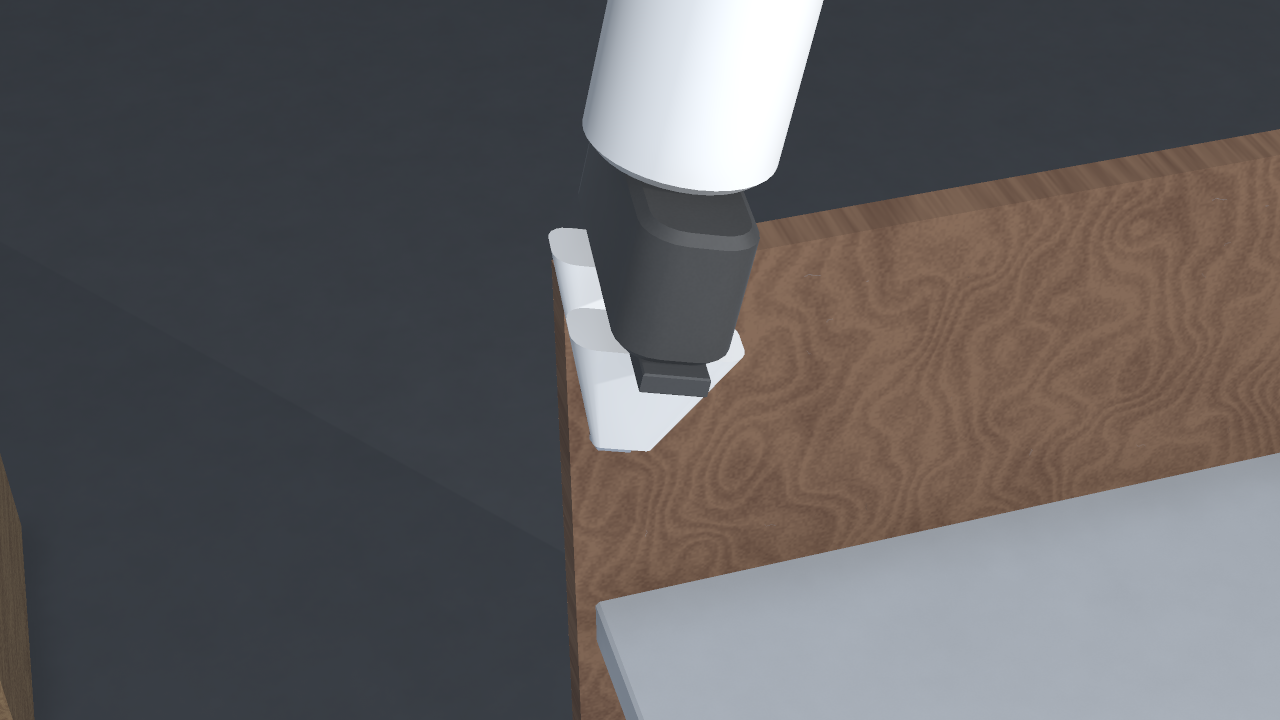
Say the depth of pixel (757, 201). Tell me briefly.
The range from the camera to pixel (757, 201) is 2.60 m.
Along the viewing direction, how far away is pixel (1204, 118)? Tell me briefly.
The range from the camera to pixel (1204, 118) is 2.75 m.
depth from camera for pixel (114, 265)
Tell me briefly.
The picture puts pixel (114, 265) at a depth of 2.50 m.
